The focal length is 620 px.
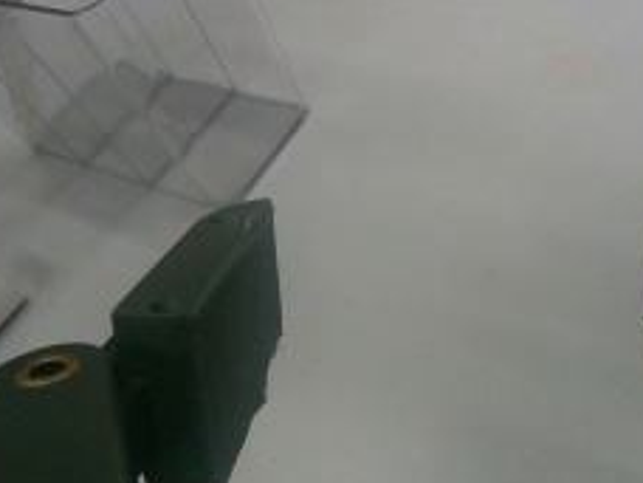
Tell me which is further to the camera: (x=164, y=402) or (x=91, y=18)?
(x=91, y=18)

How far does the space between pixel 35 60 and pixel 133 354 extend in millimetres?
167

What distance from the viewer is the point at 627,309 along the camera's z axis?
162 millimetres

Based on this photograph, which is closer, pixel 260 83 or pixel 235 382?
pixel 235 382

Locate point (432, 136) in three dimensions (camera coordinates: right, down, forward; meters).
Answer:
(0.042, -0.039, 0.227)

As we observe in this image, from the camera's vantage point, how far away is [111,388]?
71 millimetres

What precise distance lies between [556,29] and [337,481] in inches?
7.59

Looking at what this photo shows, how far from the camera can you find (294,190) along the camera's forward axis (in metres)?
0.233

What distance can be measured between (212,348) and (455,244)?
0.130 m

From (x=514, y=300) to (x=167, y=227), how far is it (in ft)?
0.439

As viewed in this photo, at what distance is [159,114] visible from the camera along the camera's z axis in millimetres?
205

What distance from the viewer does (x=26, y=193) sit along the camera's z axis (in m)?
0.284

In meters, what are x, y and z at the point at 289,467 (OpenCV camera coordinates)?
(-0.008, 0.061, 0.170)

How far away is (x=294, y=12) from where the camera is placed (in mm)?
307

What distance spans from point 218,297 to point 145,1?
0.133m

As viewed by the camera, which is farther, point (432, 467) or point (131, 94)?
point (131, 94)

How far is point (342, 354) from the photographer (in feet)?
0.606

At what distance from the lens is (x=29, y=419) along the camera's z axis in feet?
0.219

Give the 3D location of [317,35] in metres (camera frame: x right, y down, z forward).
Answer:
(-0.001, -0.096, 0.289)

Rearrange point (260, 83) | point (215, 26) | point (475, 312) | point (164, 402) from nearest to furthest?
point (164, 402) < point (475, 312) < point (215, 26) < point (260, 83)

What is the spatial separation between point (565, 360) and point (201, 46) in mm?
148

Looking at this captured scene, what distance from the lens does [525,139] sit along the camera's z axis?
211mm

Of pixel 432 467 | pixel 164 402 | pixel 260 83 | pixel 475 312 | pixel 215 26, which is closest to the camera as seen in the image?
pixel 164 402
